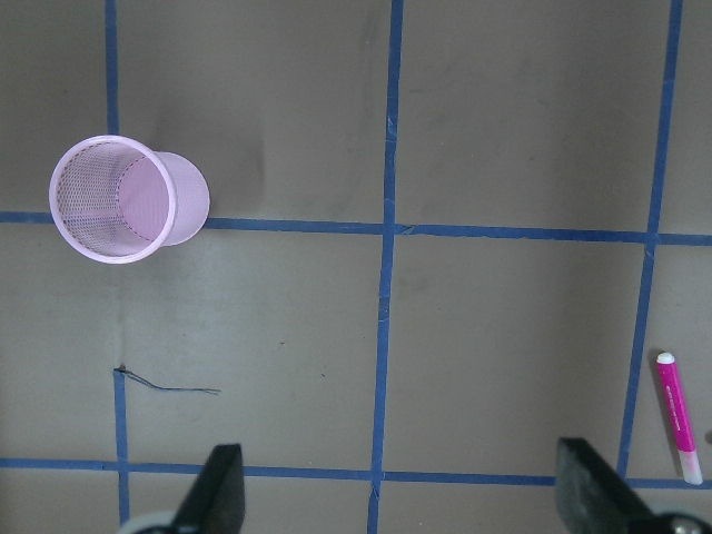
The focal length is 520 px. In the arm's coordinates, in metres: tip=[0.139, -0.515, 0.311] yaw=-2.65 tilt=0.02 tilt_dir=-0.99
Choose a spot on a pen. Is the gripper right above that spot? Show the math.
Pen: pixel (673, 392)
Spot straight below the gripper: (373, 300)
Error right in the picture ≈ 0.277 m
Error up in the picture ≈ -0.092 m
Picture right, in the arm's axes = (cos(yaw), sin(yaw)) = (cos(-2.65), sin(-2.65)) = (-0.882, -0.472)
Picture up, in the arm's axes = (-sin(yaw), cos(yaw)) = (0.472, -0.882)
Move = error right × picture right + error up × picture up = 0.277 × (-0.882, -0.472) + (-0.092) × (0.472, -0.882) = (-0.288, -0.050) m
Goal = tip + move = (0.139, -0.515) + (-0.288, -0.050) = (-0.149, -0.565) m
Length of the move = √((-0.288)² + (-0.050)²) = 0.292 m
Lined up (within 0.02 m)? 0.292 ≥ 0.02, so no
